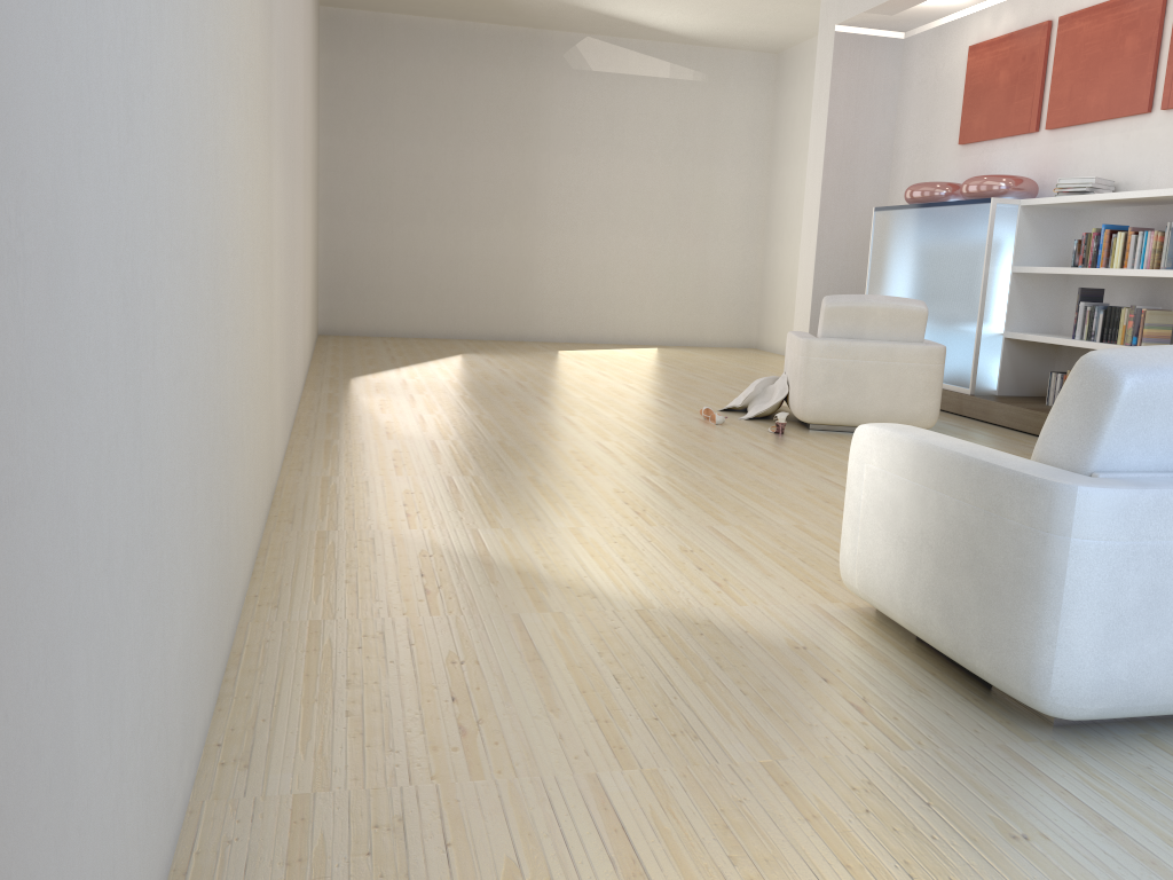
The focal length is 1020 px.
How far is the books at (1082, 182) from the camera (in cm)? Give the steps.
Edges: (1057, 181), (1115, 183)
Physical size ≈ 39.2 cm
Size in the image = √((1115 − 1057)² + (183 − 181)²) = 58 px
Distance = focal length × physical size ÷ size in the image = 1020 × 39.2 ÷ 58 = 689.4 cm
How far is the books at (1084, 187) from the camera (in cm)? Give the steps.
Edges: (1055, 188), (1115, 188)
Physical size ≈ 40.9 cm
Size in the image = 1115 − 1055 = 60 px
Distance = focal length × physical size ÷ size in the image = 1020 × 40.9 ÷ 60 = 695.3 cm
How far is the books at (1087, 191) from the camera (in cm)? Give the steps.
Edges: (1054, 191), (1114, 190)
Physical size ≈ 40.5 cm
Size in the image = √((1114 − 1054)² + (191 − 190)²) = 60 px
Distance = focal length × physical size ÷ size in the image = 1020 × 40.5 ÷ 60 = 688.5 cm
